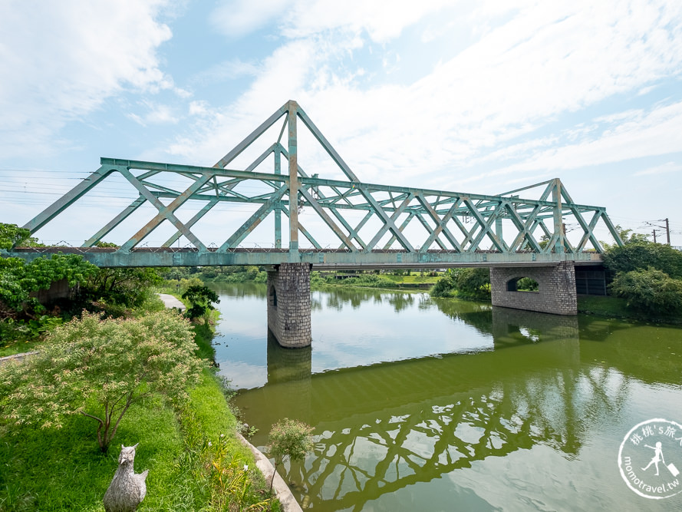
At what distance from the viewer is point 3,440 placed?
565 centimetres

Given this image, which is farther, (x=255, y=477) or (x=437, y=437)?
(x=437, y=437)

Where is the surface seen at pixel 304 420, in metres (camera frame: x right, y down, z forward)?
(-1.26, 5.62, 10.51)

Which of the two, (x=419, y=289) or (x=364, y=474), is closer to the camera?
(x=364, y=474)

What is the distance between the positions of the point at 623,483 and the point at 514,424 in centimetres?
300

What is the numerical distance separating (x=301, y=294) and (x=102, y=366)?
13246 mm

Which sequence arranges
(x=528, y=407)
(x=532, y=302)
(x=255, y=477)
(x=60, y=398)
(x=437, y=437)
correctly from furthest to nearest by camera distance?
(x=532, y=302)
(x=528, y=407)
(x=437, y=437)
(x=255, y=477)
(x=60, y=398)

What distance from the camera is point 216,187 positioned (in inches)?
763

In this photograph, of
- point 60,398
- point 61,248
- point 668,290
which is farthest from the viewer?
point 668,290

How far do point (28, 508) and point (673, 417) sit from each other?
17.4 metres

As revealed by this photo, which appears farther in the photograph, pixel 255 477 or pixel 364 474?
pixel 364 474

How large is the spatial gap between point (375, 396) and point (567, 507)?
697cm

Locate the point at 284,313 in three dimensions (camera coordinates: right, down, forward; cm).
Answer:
(-356, 355, 1891)

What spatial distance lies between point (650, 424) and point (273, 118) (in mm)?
24314

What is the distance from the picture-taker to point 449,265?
27092 mm

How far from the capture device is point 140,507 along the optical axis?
504 centimetres

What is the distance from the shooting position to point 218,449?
6.79 metres

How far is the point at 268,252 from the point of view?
1894cm

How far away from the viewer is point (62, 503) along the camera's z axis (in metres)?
4.85

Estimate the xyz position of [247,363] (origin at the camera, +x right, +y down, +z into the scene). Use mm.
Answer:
(-5089, 5787, 16418)

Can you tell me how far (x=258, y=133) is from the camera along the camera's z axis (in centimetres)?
2159

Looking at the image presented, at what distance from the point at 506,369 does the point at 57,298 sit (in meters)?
21.9

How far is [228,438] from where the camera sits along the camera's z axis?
25.5ft
